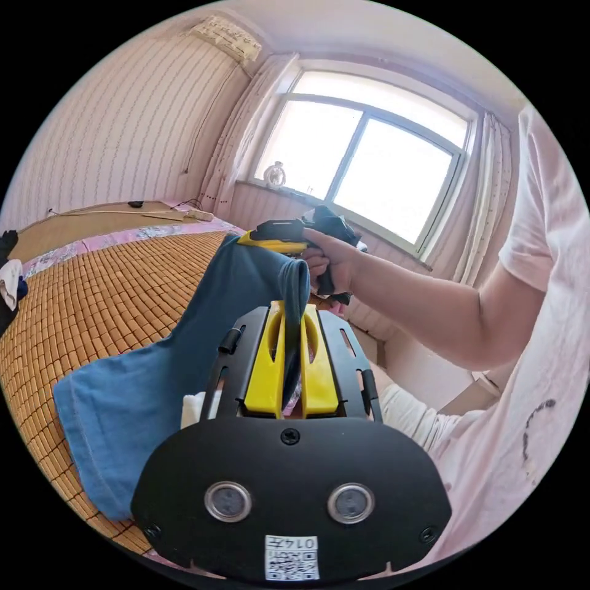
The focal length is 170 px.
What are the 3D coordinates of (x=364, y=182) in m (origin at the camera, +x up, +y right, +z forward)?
(1.017, 0.572, 1.236)

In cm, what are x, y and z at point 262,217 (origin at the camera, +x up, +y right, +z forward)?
(81.4, -35.3, 156.7)

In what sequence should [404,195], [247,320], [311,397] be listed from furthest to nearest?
[404,195] → [247,320] → [311,397]

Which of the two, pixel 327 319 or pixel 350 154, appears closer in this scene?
pixel 327 319

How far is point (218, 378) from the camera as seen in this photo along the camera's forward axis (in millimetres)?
69

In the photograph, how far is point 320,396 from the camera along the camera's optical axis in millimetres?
64

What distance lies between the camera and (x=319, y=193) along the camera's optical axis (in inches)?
54.99

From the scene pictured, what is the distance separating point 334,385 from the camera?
6.8 centimetres

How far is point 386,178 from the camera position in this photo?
1.15 m

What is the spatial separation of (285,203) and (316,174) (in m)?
0.40

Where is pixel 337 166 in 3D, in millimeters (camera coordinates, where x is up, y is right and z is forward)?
(1197, 349, 1253)

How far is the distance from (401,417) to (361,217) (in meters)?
1.49

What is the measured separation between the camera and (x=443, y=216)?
1049mm

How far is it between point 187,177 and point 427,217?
90.38 inches

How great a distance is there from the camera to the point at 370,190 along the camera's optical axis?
1.24m

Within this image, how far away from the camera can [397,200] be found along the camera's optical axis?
47.13 inches

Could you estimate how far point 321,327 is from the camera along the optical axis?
9.9 centimetres

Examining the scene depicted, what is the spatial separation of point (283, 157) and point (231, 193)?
64.4 centimetres

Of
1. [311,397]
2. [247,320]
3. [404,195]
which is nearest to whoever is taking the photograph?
[311,397]

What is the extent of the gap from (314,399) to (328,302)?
640mm

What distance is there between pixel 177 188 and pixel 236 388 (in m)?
2.03

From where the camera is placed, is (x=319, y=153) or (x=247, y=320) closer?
(x=247, y=320)
